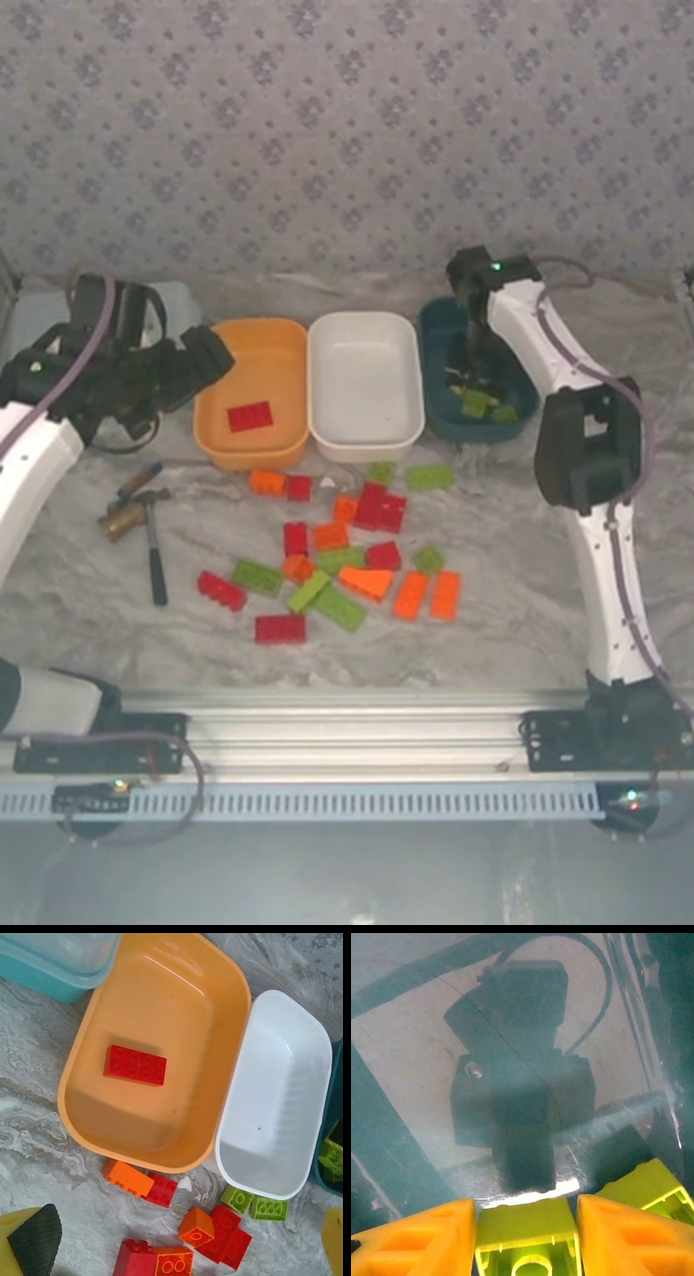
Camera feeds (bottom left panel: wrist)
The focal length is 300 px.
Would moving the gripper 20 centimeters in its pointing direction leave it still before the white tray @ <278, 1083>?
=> yes
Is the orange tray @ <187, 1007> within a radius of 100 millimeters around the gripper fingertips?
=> no
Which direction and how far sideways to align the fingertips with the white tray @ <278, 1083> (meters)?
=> 0.137 meters right
